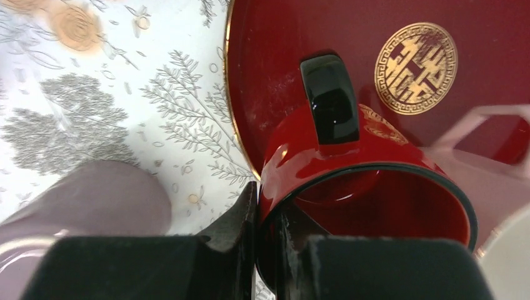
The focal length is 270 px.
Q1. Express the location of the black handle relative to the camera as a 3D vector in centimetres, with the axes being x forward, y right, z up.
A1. (10.4, 2.4, 1.8)

